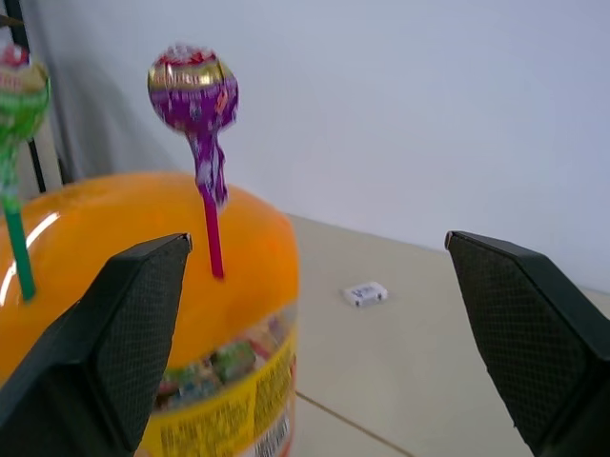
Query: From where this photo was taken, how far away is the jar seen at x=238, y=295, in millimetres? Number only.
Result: 136
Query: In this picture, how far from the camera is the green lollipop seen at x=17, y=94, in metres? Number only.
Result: 0.111
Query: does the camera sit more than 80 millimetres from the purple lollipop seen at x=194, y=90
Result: Yes
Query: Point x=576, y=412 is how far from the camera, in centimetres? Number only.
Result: 5.9
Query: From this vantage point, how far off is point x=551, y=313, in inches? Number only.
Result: 2.5
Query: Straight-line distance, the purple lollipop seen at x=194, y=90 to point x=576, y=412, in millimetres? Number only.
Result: 120
